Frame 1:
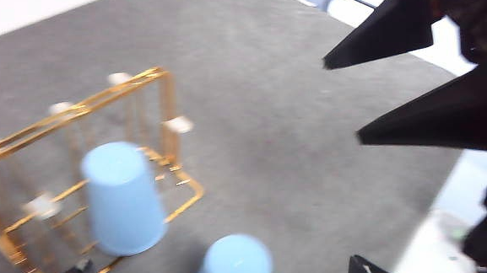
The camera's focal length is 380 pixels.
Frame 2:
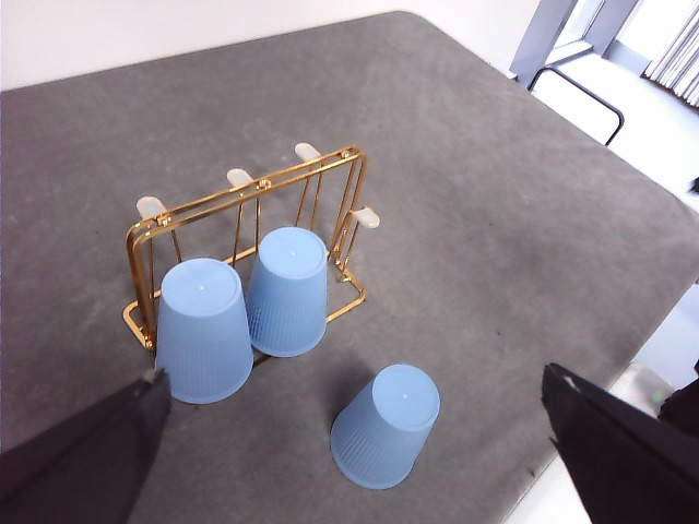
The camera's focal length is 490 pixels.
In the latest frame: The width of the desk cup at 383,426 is 3.0 in.
